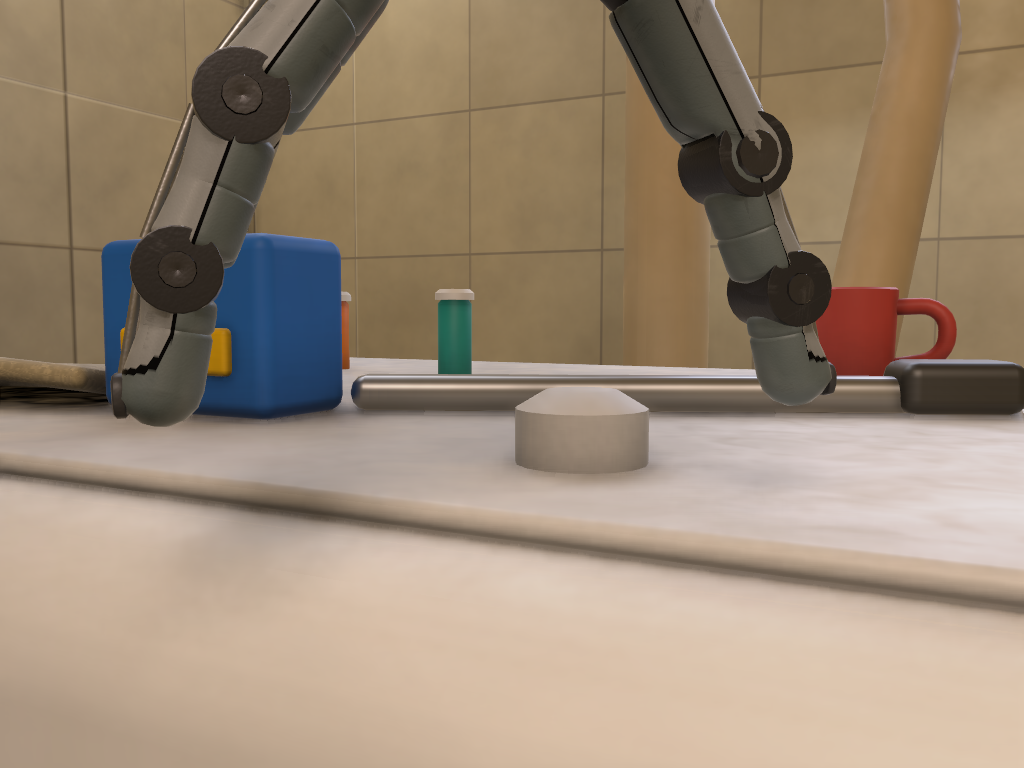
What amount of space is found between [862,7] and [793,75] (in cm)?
14.9

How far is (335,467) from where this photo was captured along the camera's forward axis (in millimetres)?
285

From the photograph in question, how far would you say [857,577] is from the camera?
185 mm

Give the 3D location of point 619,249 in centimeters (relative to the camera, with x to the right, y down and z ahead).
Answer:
(21.0, -26.3, 174.6)

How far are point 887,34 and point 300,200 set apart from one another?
148.0cm

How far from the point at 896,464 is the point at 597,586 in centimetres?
14.5

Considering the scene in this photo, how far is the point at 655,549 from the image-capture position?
0.670 ft

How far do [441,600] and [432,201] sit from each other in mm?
1796

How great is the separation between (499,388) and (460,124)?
155.1 centimetres

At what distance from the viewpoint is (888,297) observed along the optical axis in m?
0.586

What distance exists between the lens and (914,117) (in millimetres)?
846

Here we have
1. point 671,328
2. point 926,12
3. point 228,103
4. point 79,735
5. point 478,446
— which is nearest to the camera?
point 228,103

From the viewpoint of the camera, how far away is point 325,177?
2059mm

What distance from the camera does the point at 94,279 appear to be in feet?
5.902

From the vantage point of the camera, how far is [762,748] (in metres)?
0.156

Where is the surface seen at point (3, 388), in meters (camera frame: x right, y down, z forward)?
(-0.328, 0.003, 0.576)

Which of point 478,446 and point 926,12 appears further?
point 926,12

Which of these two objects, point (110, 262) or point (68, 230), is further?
point (68, 230)

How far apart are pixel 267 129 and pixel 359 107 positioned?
1.947 metres

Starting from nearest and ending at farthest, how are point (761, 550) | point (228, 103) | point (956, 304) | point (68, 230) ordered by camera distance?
point (228, 103) → point (761, 550) → point (956, 304) → point (68, 230)

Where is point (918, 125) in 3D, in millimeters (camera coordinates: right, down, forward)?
(384, -244, 844)

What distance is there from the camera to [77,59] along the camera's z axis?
5.730ft
